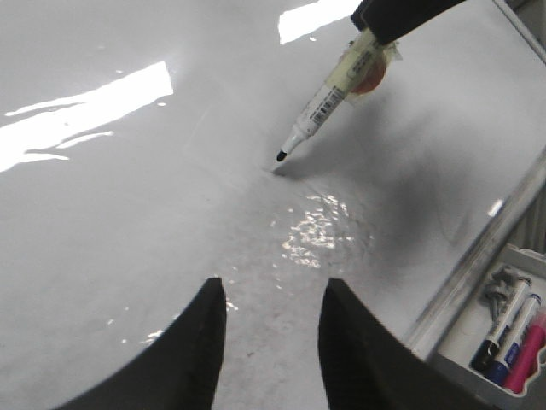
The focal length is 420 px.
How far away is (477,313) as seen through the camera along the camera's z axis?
496 mm

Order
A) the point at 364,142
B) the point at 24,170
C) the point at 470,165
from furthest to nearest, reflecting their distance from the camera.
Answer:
the point at 470,165
the point at 364,142
the point at 24,170

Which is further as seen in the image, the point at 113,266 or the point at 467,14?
the point at 467,14

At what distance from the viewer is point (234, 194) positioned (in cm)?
25.6

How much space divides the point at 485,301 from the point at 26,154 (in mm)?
506

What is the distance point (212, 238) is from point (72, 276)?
0.239 ft

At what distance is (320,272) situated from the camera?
0.862 ft

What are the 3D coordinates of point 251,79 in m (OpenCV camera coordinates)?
(-0.016, -0.077, 0.299)

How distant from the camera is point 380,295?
0.277 metres

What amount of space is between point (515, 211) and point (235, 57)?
279 millimetres

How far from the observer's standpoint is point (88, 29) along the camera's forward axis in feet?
0.826

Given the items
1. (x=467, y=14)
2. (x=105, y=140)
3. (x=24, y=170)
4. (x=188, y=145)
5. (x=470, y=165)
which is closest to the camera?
(x=24, y=170)

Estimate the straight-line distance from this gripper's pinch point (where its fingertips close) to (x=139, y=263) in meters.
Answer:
0.119

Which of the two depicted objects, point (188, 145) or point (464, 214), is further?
point (464, 214)

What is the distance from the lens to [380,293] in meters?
0.278

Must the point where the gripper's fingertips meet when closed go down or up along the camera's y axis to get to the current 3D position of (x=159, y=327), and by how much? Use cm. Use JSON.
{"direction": "down", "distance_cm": 3.5}

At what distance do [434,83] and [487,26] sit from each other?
0.173 metres

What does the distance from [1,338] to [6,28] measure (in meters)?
0.160

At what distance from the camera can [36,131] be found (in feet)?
0.707

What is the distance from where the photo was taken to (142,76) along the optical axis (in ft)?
0.844

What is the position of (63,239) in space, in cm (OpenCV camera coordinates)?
(-10.0, 2.5, 20.2)

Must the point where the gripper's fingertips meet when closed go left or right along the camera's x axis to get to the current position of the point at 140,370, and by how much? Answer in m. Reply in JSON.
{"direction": "left", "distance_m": 0.022}

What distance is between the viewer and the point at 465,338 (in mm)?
467

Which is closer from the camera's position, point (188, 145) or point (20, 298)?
point (20, 298)

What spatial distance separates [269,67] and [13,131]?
0.566 ft

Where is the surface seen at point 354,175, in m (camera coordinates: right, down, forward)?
(0.060, -0.009, 0.310)

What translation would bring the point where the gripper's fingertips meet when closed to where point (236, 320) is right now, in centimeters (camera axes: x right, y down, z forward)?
(-1.9, 3.8, 11.0)
